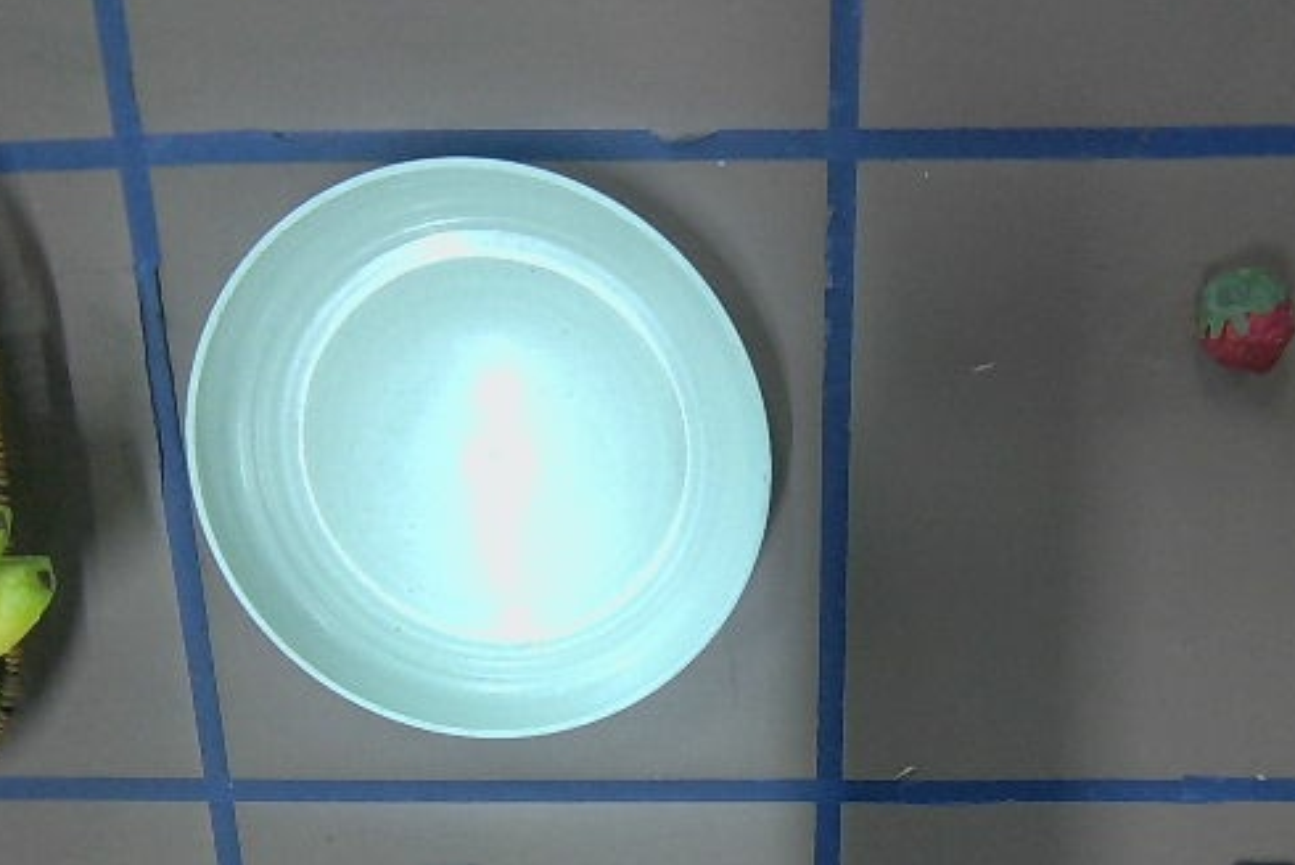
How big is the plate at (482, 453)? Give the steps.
Actual size ≈ 19.7 cm
Edge pixels: (265, 236), (687, 659)
Size in pixels = sqrt((687 - 265)^2 + (659 - 236)^2) = 598 px
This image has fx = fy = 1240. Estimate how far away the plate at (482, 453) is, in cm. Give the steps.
Distance from the camera = focal length * actual size / size in pixels = 1240 * 19.7 / 598 = 40.8 cm
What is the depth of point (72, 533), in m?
0.452
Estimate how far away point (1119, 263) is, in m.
0.420
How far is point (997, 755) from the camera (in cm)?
47.9
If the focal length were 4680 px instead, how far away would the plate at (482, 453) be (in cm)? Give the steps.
Distance from the camera = focal length * actual size / size in pixels = 4680 * 19.7 / 598 = 154.2 cm
